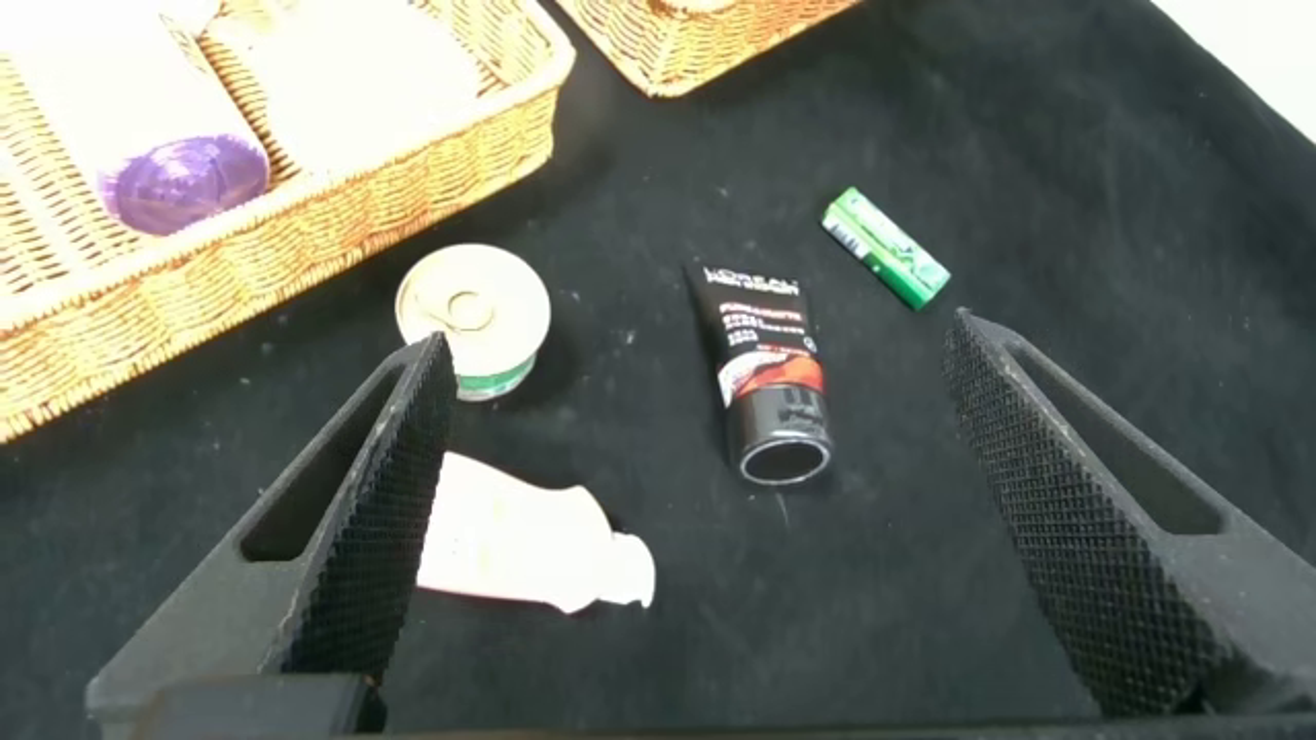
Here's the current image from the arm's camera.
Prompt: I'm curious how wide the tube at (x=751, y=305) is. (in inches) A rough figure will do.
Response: Around 2 in, I'd say.

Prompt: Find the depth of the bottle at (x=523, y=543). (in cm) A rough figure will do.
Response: It's 26 cm away.

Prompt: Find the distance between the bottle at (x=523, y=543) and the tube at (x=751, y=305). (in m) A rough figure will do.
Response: Straight line: 0.17 m.

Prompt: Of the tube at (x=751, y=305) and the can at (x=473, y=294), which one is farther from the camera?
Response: Farther: the tube

